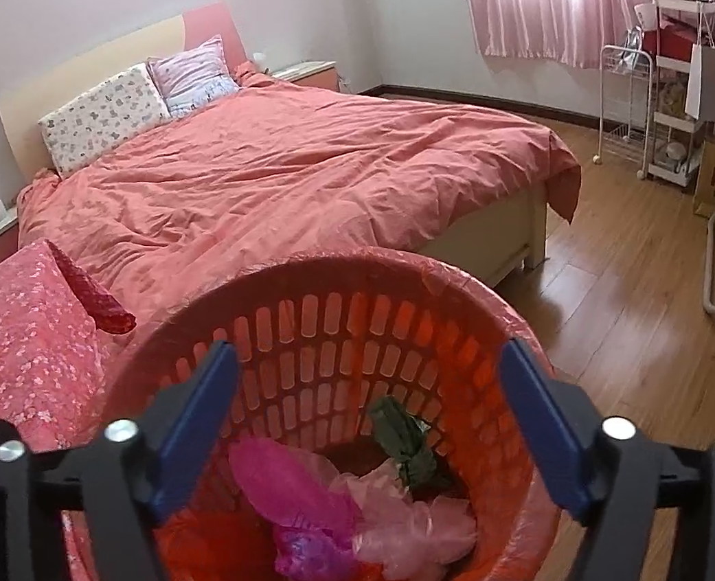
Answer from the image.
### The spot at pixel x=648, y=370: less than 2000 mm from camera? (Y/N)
Y

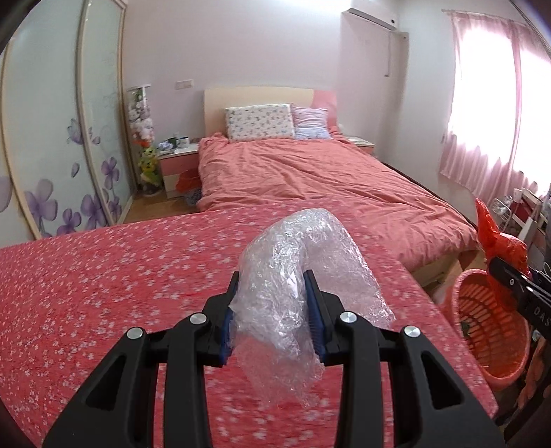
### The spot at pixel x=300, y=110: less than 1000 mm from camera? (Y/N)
N

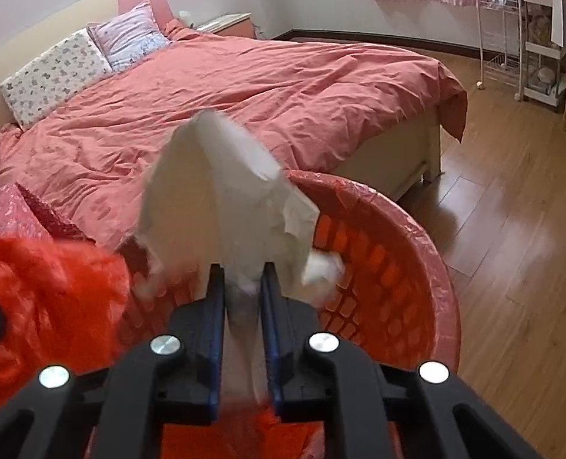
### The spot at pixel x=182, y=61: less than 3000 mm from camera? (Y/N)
Y

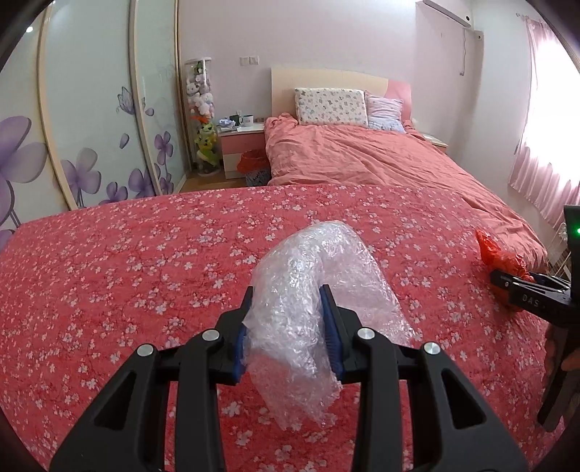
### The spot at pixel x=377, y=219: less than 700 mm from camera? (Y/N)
Y

